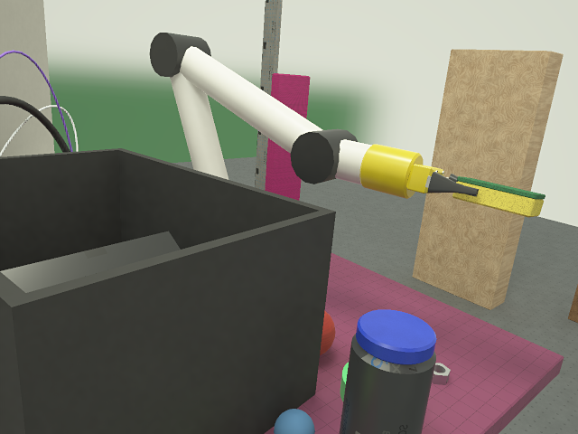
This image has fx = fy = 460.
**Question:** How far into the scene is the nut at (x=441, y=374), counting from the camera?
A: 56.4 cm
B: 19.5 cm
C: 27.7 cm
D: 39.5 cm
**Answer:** A

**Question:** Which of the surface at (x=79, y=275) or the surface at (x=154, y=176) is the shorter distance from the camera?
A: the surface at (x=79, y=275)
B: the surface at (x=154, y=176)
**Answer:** A

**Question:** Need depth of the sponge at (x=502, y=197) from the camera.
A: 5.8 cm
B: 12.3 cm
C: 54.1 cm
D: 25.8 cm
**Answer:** C

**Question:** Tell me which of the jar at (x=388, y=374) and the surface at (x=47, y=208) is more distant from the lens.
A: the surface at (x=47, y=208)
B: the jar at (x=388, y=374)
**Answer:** A

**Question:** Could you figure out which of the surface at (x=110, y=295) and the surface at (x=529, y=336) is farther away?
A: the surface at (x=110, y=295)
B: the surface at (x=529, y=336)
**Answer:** B

